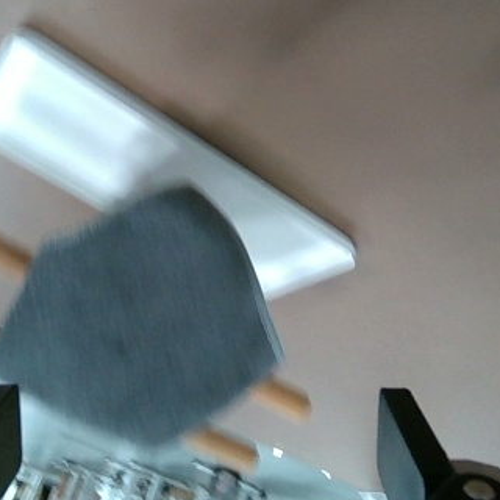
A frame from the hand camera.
The lateral shift required before the jaws line up with the small white flat tray located at <160, 163> is 0.038 metres to the left.
The charcoal grey cloth located at <136, 327> is located 0.130 metres from the end effector's fingertips.
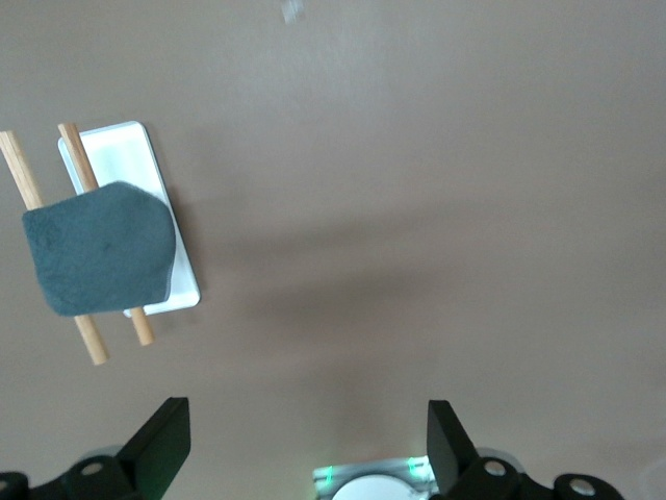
The lateral shift required before the jaws line up with the cloth located at <100, 248> is 0.225 metres to the left.
